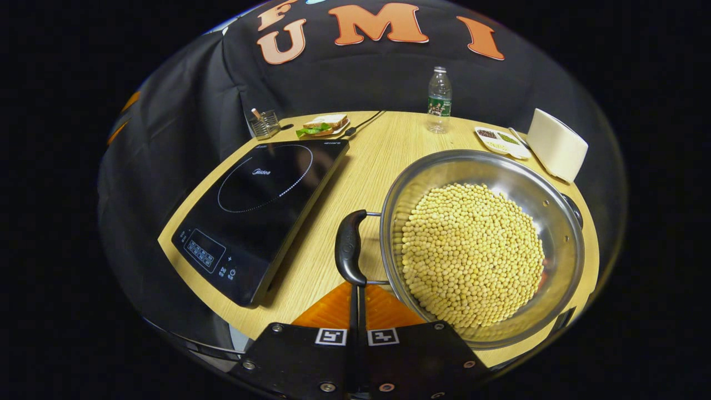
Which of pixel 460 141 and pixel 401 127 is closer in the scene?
pixel 460 141

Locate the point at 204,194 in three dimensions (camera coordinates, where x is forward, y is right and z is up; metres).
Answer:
(0.242, -0.283, 0.022)

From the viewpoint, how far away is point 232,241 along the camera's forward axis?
0.556 feet

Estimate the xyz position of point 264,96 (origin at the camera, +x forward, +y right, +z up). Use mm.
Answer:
(639, -455, 608)

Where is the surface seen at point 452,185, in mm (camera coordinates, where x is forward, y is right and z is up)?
(230, 140, 31)

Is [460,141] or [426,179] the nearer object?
[426,179]

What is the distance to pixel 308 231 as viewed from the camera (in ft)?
0.754

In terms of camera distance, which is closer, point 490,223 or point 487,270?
point 487,270

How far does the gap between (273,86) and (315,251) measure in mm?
853

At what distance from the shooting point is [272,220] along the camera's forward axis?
0.620ft

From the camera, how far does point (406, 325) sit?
7.3 centimetres

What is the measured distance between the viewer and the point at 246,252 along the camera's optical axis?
0.160 metres

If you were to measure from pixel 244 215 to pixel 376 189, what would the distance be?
7.76 inches

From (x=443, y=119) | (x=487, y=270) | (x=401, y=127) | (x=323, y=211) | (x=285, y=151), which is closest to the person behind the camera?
(x=487, y=270)

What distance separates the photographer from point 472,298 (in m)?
0.130

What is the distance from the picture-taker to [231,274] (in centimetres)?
14.1

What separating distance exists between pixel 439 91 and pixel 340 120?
26.9 centimetres

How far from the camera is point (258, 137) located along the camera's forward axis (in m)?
0.474

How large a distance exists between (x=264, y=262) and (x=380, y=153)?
30.6 centimetres

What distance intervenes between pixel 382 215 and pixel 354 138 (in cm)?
31.5

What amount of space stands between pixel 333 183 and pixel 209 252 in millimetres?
228

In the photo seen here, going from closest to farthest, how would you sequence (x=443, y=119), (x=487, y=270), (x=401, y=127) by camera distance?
(x=487, y=270)
(x=443, y=119)
(x=401, y=127)

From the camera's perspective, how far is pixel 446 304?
0.440 ft
